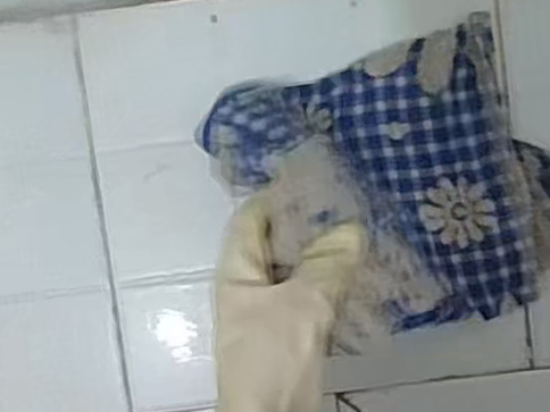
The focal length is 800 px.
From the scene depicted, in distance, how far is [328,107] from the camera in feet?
1.851

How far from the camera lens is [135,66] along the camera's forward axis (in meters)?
0.578

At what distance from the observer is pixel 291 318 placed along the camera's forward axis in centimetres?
41.3

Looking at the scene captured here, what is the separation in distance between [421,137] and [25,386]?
345 millimetres

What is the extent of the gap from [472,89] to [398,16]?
2.89 inches

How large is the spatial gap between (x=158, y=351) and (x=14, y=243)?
13.3 centimetres

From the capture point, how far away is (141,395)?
597 mm

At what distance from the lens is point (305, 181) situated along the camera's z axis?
450 mm

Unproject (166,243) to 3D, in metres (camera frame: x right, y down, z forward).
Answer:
(-0.081, 0.028, 0.596)

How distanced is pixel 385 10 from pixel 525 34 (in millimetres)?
107

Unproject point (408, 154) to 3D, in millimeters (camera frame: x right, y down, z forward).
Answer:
(94, -36, 569)

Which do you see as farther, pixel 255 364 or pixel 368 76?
pixel 368 76

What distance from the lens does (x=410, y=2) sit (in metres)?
0.572

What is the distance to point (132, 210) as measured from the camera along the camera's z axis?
0.588 meters

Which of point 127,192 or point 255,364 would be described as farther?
point 127,192

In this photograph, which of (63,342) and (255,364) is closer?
(255,364)

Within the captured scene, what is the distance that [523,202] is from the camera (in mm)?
564

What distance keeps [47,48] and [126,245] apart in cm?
15.4

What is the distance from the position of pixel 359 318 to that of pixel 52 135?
0.276 metres

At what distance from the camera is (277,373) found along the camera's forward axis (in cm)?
40.2

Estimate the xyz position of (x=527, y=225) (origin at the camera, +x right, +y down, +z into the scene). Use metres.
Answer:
(0.176, 0.014, 0.564)
